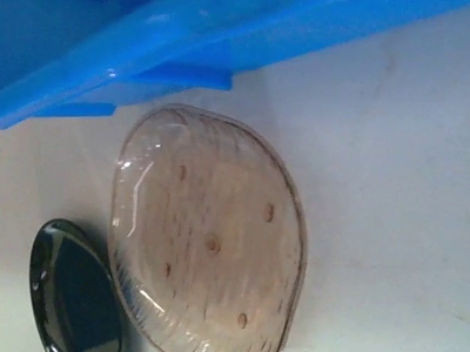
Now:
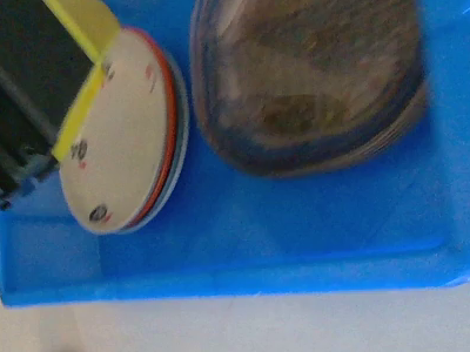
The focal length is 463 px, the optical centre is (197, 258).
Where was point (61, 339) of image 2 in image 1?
[67, 194]
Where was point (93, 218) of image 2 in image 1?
out of view
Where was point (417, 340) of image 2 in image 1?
out of view
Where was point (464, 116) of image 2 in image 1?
out of view
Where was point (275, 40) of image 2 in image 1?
out of view
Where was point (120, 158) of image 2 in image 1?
out of view
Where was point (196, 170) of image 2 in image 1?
out of view
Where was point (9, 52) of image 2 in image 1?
out of view
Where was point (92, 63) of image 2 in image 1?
out of view
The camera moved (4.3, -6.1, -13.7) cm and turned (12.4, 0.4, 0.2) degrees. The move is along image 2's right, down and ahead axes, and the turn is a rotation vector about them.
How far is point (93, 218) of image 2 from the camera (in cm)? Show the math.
Match in image 1: out of view, so can't triangulate
Depth by eye ≈ 37.9 cm
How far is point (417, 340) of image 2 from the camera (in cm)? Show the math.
Match in image 1: out of view, so can't triangulate
Depth by eye ≈ 23.3 cm
